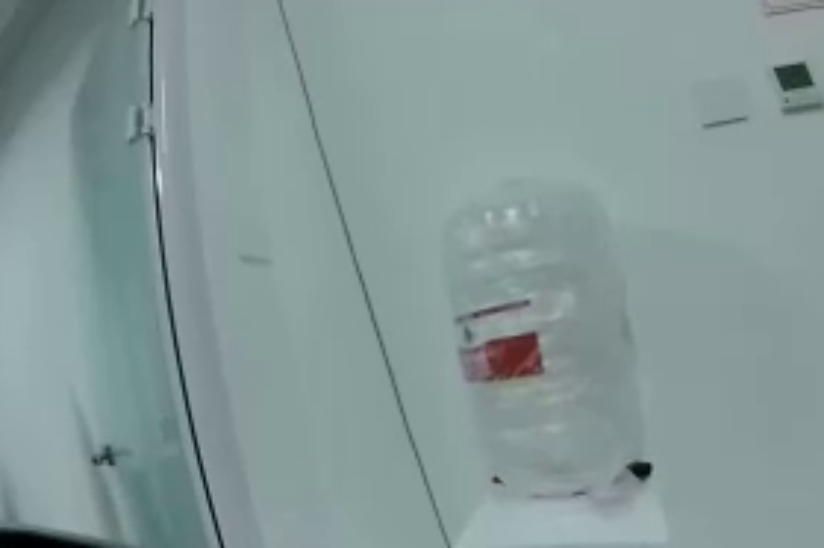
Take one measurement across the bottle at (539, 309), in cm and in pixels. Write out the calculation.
True span ≈ 44.1 cm
Edges: (518, 182), (570, 496)
Span in the image = √((570 - 518)² + (496 - 182)²) = 318 px
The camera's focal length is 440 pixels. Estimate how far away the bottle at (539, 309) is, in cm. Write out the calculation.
Distance = focal length · true span / span in the image = 440 · 44.1 / 318 = 61.0 cm
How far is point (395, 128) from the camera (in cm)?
87.9
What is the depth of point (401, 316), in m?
0.89
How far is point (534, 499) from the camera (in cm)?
65.1
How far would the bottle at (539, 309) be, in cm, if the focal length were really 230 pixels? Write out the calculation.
Distance = focal length · true span / span in the image = 230 · 44.1 / 318 = 31.9 cm
